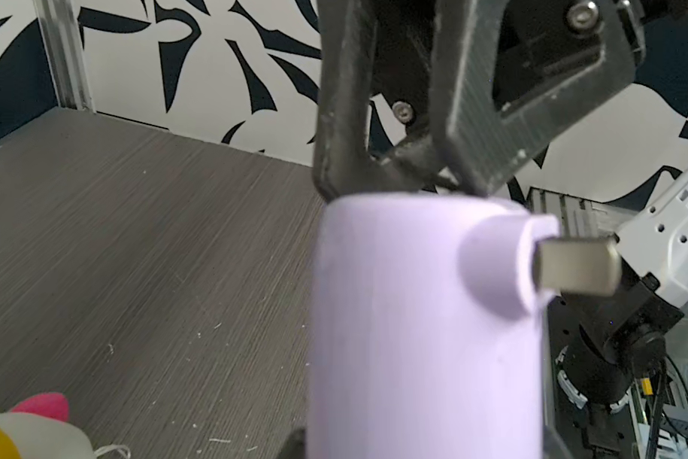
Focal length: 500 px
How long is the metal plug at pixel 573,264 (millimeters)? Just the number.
11
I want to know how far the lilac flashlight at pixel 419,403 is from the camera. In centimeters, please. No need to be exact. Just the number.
7
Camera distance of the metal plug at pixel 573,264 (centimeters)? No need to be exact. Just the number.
7
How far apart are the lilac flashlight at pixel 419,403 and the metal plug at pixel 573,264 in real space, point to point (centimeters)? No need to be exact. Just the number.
3
